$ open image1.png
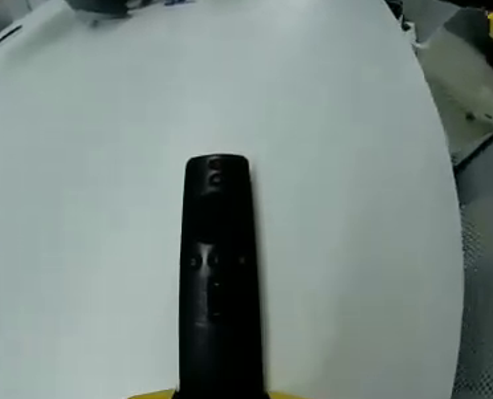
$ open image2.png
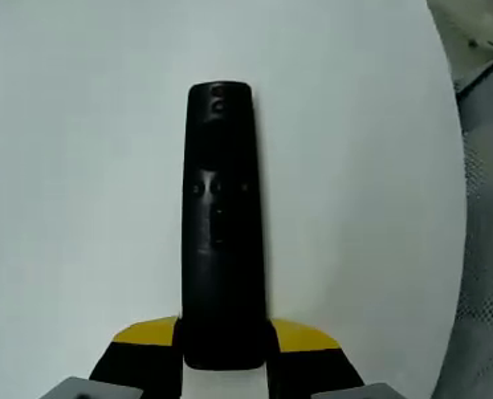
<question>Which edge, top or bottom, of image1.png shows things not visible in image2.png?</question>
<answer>top</answer>
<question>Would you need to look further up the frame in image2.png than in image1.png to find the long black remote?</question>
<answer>yes</answer>
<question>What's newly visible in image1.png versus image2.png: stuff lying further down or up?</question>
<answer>up</answer>
